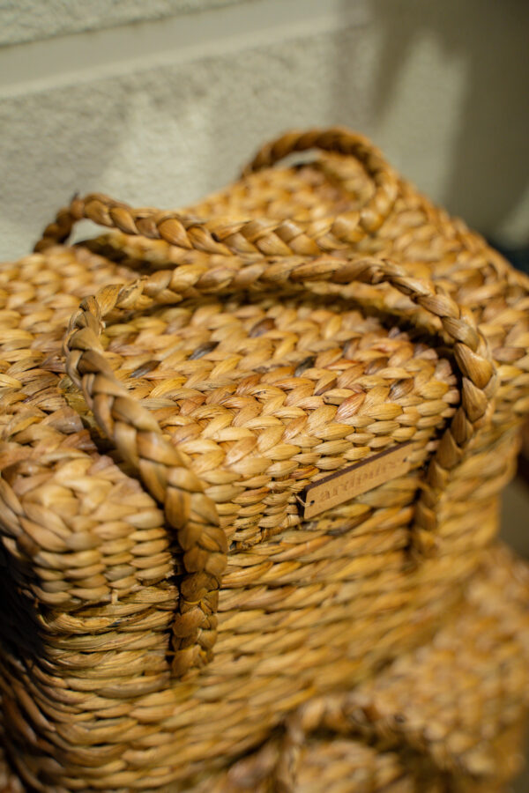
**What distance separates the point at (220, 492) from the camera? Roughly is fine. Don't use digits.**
forty-four centimetres

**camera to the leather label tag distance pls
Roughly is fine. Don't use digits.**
fifty centimetres

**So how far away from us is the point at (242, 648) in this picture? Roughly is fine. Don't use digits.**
fifty-three centimetres

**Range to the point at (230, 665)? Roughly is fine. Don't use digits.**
fifty-three centimetres

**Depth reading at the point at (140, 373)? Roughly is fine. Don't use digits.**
fifty centimetres

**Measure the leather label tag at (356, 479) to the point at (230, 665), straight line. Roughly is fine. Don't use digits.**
thirteen centimetres

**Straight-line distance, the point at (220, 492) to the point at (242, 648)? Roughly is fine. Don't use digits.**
twelve centimetres

